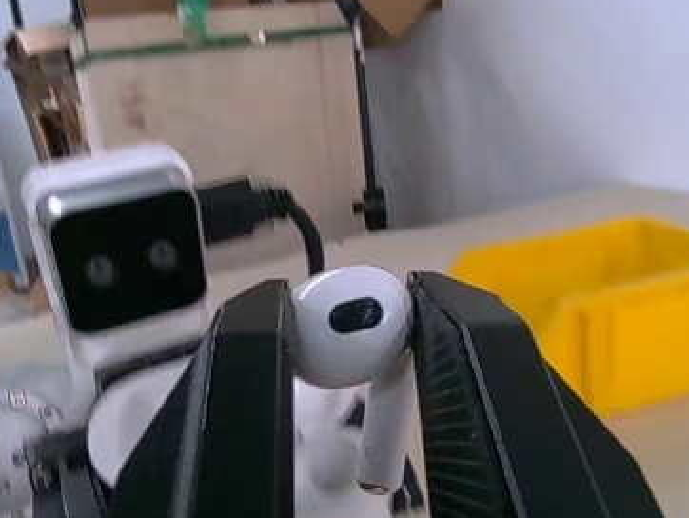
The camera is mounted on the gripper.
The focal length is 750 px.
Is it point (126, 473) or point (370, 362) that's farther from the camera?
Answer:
Point (370, 362)
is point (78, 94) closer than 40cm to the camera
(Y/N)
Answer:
N
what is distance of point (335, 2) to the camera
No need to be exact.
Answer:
110cm
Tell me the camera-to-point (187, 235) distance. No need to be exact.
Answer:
21cm
